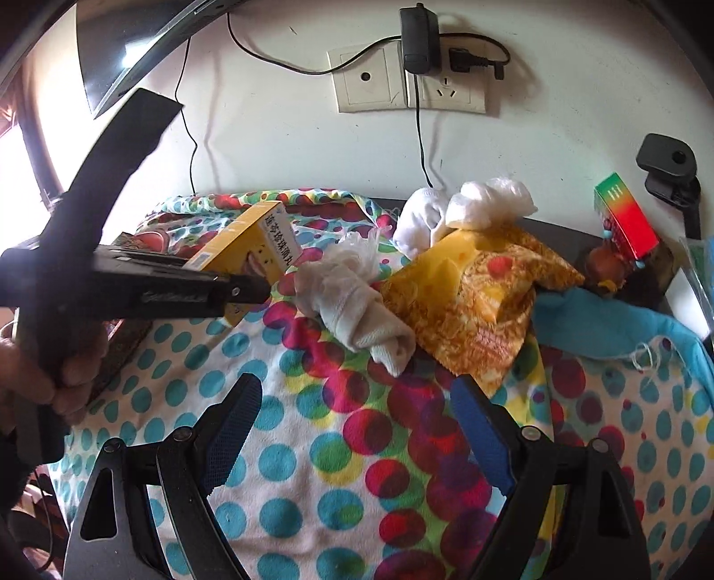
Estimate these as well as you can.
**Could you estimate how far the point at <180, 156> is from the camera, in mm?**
The point at <180, 156> sits about 407 millimetres away.

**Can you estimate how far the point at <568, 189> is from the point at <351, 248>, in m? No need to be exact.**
My estimate is 0.27 metres.

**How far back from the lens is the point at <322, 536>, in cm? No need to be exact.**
Approximately 10 centimetres.

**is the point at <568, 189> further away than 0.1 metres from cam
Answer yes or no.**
Yes

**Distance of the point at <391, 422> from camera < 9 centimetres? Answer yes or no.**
No

